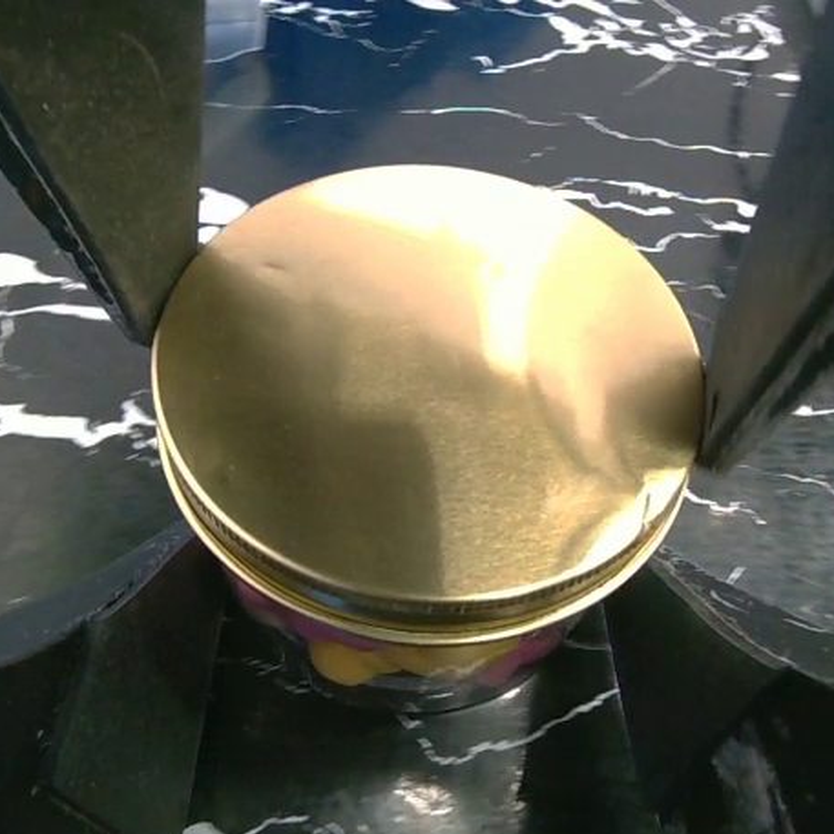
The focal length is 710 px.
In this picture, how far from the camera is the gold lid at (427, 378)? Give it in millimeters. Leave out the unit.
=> 100
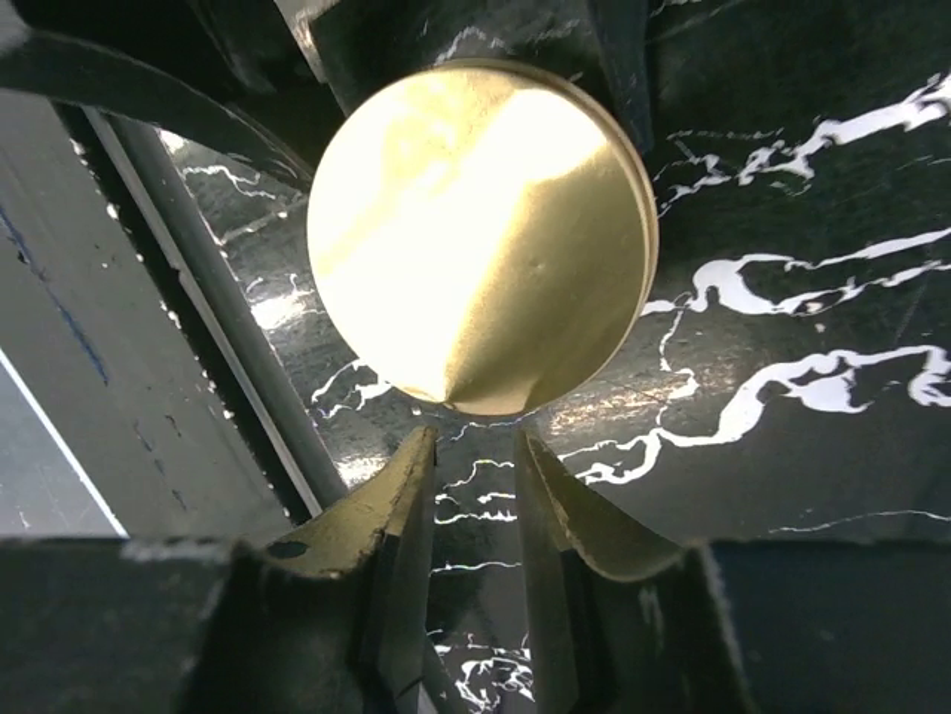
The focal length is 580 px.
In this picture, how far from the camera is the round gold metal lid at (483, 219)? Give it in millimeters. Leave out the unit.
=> 126
